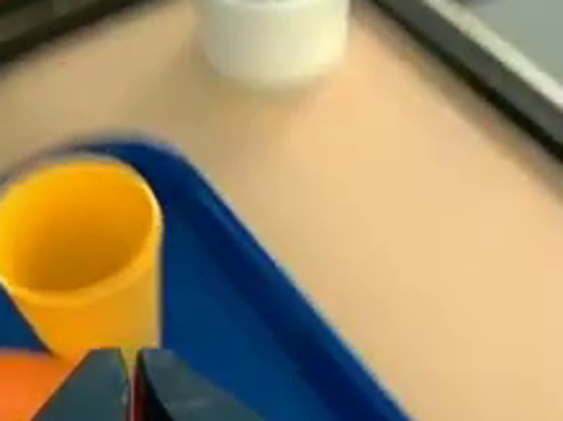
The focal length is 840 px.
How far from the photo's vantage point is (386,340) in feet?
1.56

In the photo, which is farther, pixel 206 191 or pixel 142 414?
pixel 206 191

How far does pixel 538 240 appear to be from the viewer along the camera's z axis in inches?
20.47

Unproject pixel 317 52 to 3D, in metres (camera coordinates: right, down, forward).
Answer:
(0.020, -0.104, 0.579)

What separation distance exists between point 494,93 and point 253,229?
182mm

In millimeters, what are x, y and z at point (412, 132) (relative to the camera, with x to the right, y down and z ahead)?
(79, -49, 574)

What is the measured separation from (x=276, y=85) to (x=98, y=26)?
0.516ft

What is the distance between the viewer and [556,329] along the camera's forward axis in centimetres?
48.1

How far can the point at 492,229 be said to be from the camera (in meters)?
0.52

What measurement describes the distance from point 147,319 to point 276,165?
0.19m

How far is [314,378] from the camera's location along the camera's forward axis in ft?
1.46

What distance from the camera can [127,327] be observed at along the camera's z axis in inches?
15.09

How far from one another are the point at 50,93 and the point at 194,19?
0.410ft

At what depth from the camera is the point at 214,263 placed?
49.6 cm

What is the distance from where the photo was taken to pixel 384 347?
1.552ft

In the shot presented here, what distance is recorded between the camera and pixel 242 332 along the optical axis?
467 millimetres

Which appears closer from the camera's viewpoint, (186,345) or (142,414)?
(142,414)

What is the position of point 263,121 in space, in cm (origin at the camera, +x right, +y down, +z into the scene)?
(-1.5, -6.0, 58.2)

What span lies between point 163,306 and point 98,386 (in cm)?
39.4

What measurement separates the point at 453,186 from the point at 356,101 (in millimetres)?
92
